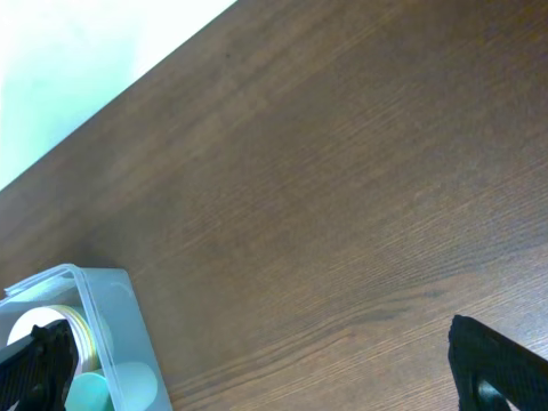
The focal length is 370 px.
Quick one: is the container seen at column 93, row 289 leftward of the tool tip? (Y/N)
Y
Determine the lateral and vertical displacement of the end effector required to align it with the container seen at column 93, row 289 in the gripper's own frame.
It's 17.7cm to the left and 18.0cm down in the gripper's frame.
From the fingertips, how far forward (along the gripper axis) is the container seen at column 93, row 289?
The container seen at column 93, row 289: 25.4cm.
